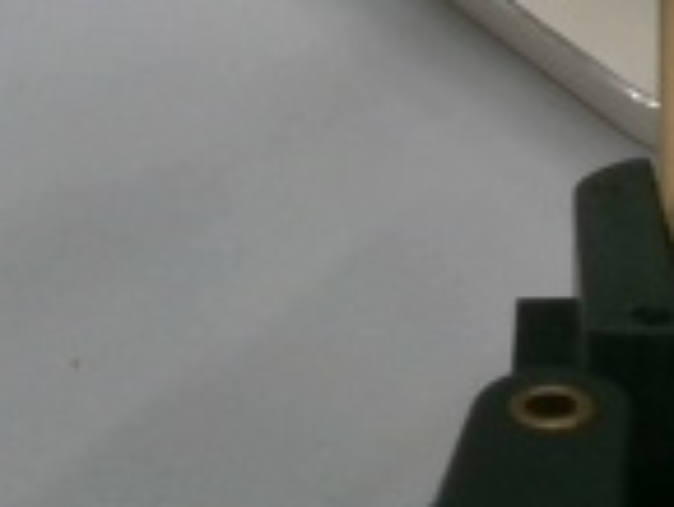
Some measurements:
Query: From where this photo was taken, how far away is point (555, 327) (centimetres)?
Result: The camera is 8.5 centimetres from point (555, 327).
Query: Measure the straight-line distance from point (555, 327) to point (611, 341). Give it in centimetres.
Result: Looks like 1.0 centimetres.
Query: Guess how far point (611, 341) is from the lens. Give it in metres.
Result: Somewhere near 0.075 metres.
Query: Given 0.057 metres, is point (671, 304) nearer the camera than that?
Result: No.
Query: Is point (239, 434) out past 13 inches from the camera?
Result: No.
